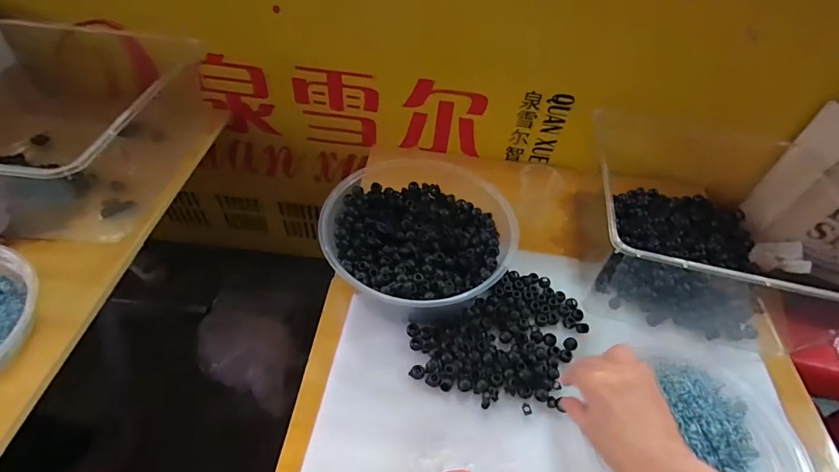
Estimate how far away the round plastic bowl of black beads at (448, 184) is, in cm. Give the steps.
Opposite edges: (317, 236), (519, 236)
Real size ~ 28.1 cm
Size in the image = 519 - 317 = 202 px
Focal length ~ 410 px
Distance = focal length * real size / size in the image = 410 * 28.1 / 202 = 57.0 cm
